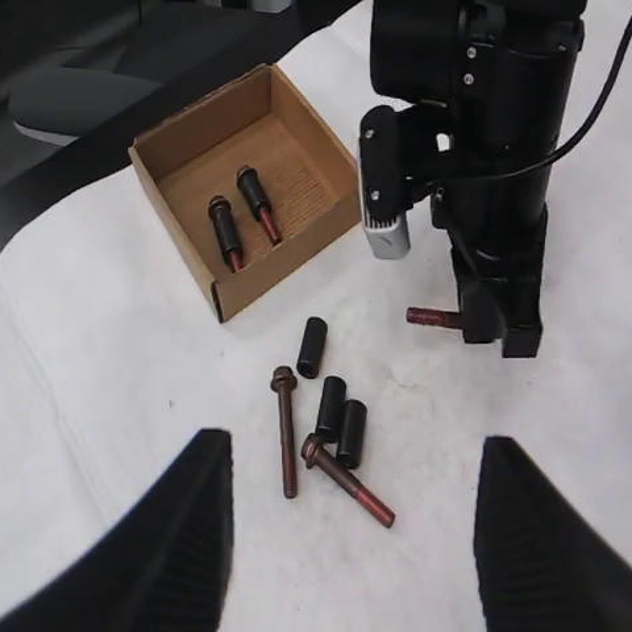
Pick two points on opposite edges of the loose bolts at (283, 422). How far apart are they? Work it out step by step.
Actual span ≈ 8.0 cm
Opposite edges: (283, 366), (283, 494)
Apparent span = 494 − 366 = 128 px
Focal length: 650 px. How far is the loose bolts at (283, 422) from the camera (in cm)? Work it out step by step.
Distance = focal length × actual span / apparent span = 650 × 8.0 / 128 = 40.6 cm
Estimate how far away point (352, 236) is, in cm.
49.2
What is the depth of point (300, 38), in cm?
63.9
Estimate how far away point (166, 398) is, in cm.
41.9
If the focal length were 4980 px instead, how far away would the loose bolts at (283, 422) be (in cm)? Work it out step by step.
Distance = focal length × actual span / apparent span = 4980 × 8.0 / 128 = 311.2 cm
